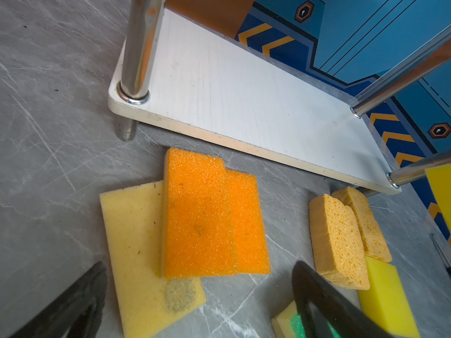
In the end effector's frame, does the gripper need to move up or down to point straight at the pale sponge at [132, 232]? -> Down
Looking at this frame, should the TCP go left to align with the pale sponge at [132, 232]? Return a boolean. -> True
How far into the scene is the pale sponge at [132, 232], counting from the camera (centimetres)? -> 17.1 cm
